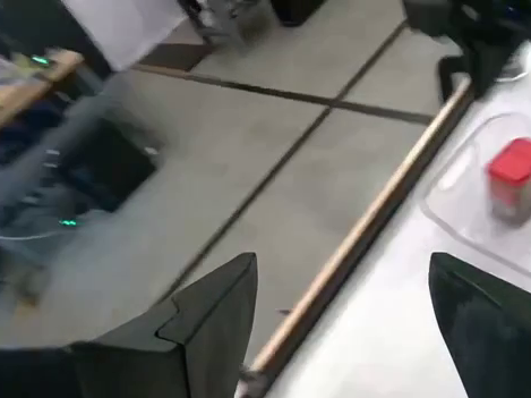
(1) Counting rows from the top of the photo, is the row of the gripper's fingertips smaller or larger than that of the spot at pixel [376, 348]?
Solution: smaller
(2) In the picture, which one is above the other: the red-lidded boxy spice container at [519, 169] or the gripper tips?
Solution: the red-lidded boxy spice container at [519, 169]
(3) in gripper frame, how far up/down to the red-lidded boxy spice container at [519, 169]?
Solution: 4.3 cm down
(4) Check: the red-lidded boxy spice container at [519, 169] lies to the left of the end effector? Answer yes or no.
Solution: no
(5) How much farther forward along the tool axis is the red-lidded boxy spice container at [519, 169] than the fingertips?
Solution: 29.6 cm
